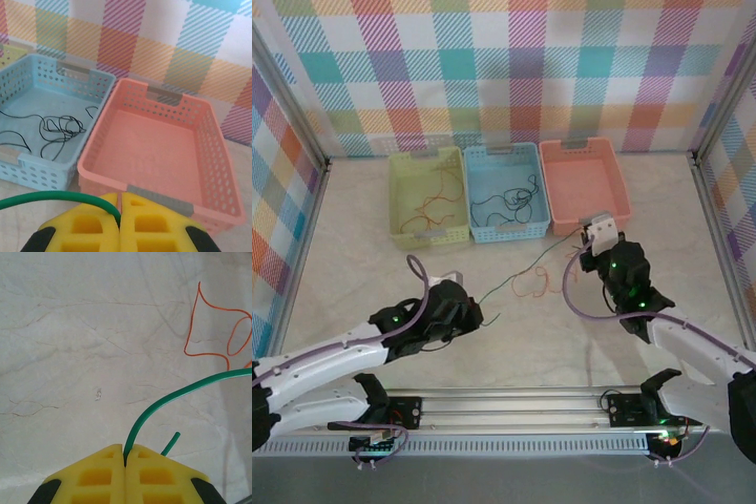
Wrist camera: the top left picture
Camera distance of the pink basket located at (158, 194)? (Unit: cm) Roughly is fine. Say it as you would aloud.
twenty-four centimetres
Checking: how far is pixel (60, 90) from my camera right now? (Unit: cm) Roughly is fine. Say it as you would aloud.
fifty centimetres
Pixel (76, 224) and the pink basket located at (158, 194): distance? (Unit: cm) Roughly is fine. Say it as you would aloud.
nineteen centimetres
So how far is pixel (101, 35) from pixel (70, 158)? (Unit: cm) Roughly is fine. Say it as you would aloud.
thirty centimetres
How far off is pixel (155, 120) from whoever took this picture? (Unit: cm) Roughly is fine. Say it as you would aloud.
fifty centimetres
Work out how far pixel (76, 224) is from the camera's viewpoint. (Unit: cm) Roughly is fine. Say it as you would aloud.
seven centimetres
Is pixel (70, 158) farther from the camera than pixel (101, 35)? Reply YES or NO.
NO
